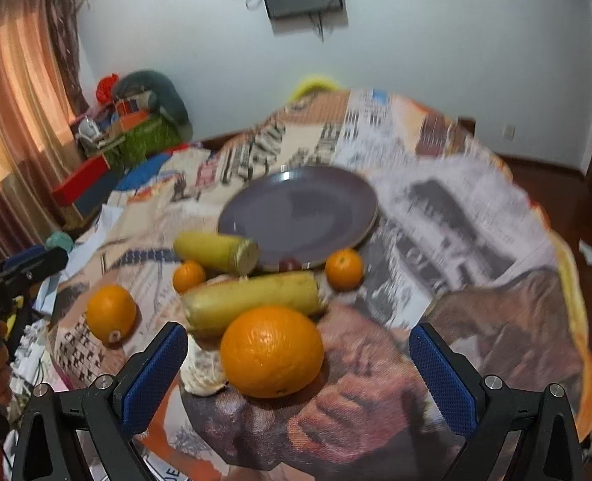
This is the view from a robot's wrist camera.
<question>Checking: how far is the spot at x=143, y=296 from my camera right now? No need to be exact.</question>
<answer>about 0.26 metres</answer>
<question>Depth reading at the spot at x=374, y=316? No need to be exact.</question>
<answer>about 0.20 metres</answer>
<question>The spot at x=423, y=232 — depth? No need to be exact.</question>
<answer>about 0.26 metres</answer>
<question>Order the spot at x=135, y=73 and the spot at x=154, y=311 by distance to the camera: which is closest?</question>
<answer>the spot at x=154, y=311</answer>
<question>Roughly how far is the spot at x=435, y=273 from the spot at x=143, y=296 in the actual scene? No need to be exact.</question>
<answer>about 0.31 metres</answer>
